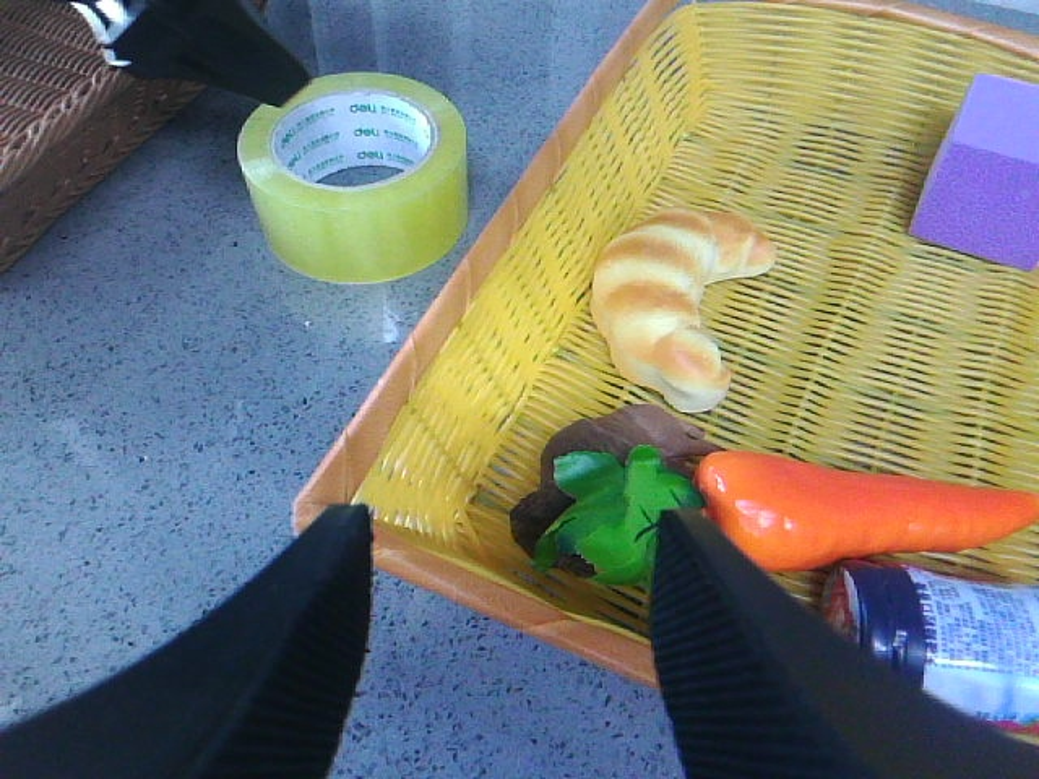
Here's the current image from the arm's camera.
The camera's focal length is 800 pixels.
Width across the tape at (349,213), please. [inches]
Approx. 4.1 in
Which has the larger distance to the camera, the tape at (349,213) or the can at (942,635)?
The tape
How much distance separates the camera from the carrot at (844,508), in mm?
Approx. 272 mm
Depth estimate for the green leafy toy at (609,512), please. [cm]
Approx. 24.7 cm
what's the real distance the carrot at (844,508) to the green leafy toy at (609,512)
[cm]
Approx. 8.6 cm
